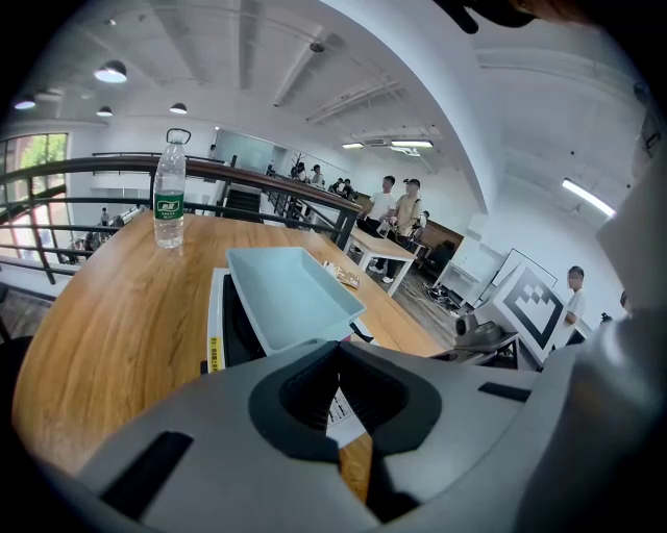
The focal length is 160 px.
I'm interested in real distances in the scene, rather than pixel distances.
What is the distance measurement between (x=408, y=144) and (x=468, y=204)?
6.947 ft

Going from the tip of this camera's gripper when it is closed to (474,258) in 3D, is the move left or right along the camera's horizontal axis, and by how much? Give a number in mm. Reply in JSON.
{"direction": "right", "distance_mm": 3254}

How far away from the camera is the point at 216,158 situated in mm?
3917

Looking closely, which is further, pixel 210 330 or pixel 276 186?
pixel 276 186

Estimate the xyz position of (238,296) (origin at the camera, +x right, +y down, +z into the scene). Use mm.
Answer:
(-163, 51, 236)

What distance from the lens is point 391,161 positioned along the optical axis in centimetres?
473.1

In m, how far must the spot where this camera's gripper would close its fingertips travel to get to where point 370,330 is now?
0.321

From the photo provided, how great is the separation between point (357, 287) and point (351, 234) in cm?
88.3

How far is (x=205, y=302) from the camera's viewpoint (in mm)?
275

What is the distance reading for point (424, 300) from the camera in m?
2.613

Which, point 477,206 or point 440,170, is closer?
point 477,206

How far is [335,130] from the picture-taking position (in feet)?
15.440

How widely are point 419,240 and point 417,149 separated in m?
2.446

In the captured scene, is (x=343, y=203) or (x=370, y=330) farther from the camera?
(x=343, y=203)

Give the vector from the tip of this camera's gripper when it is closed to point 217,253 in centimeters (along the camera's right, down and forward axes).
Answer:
(-37.9, -9.3, 31.5)

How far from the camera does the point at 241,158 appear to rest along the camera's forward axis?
14.090ft

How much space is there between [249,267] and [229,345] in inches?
5.62

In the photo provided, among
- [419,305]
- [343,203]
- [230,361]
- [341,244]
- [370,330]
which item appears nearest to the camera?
[230,361]

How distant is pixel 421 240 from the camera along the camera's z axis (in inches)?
167.42

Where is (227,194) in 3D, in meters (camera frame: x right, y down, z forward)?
(-3.544, -2.365, 4.309)

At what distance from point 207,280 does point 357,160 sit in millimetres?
7045

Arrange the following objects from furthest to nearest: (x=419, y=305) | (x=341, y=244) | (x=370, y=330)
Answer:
(x=419, y=305) → (x=341, y=244) → (x=370, y=330)

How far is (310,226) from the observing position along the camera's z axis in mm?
1065

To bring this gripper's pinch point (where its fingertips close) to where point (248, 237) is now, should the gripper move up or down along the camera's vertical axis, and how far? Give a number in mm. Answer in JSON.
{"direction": "up", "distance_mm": 168}

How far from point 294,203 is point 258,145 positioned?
13.849ft

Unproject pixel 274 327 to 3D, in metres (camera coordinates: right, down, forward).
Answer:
(-0.087, 0.087, 0.207)

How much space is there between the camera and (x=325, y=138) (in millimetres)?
4822
